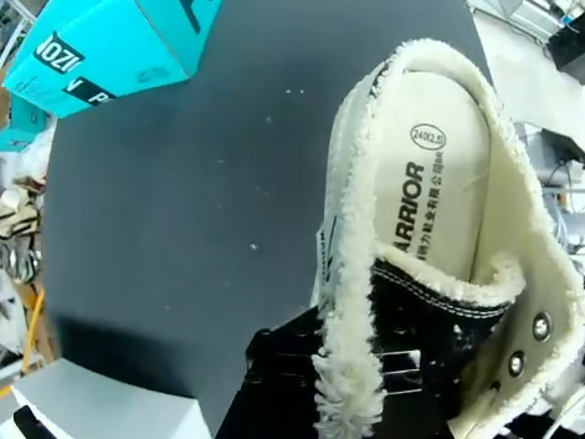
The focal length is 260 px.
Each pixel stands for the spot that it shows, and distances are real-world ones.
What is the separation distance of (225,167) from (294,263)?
0.387 ft

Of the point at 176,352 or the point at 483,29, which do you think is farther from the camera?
the point at 483,29

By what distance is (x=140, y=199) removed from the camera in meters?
0.264

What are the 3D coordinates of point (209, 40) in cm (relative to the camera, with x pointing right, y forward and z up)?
(-11.8, 27.1, 22.7)

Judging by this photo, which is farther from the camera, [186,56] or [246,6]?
[246,6]

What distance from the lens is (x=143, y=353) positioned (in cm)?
25.5

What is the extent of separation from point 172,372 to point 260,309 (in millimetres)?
149

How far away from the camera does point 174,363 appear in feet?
0.824

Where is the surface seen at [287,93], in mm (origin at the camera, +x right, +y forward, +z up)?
(-9, 258, 133)

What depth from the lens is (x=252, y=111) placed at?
10.23 inches

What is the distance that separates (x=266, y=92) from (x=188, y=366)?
31.4 cm

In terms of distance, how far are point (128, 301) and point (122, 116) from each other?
0.229 metres

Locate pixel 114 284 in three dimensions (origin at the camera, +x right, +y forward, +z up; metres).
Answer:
(-0.222, 0.262, -0.077)

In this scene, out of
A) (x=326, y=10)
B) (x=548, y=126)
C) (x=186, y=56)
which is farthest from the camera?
(x=548, y=126)

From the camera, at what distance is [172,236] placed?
259 mm

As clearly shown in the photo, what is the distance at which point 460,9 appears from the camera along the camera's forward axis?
0.824 feet

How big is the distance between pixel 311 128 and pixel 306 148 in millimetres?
22

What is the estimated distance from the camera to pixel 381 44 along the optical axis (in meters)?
0.255

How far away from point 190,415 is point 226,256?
0.640 feet

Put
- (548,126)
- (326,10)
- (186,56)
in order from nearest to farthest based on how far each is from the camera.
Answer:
(186,56) < (326,10) < (548,126)

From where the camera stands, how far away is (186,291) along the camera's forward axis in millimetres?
254

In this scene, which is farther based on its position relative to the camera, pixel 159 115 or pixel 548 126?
pixel 548 126

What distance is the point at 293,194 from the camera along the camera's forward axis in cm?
25.2
